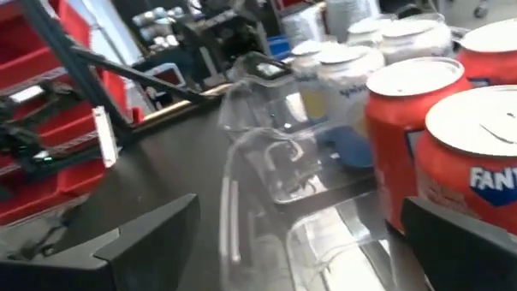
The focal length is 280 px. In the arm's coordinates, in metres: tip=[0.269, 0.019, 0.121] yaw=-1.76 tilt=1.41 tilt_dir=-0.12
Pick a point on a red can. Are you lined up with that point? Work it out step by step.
Red can: pixel (502, 54)
Going straight down, the gripper lands: below the image
Gap right in the image: about 0.132 m
Gap up in the image: about 0.088 m
Image right, in the arm's axes = (cos(yaw), sin(yaw)) = (cos(-1.76), sin(-1.76)) = (-0.188, -0.982)
Image up, in the arm's axes = (-sin(yaw), cos(yaw)) = (0.982, -0.188)
Move = gap right * image right + gap up * image up = 0.132 * (-0.188, -0.982) + 0.088 * (0.982, -0.188) = (0.062, -0.146) m
Goal = tip + move = (0.269, 0.019) + (0.062, -0.146) = (0.331, -0.127) m
Length of the move = sqrt(0.062^2 + (-0.146)^2) = 0.159 m
Lined up (within 0.02 m)? 0.159 >= 0.02, so no
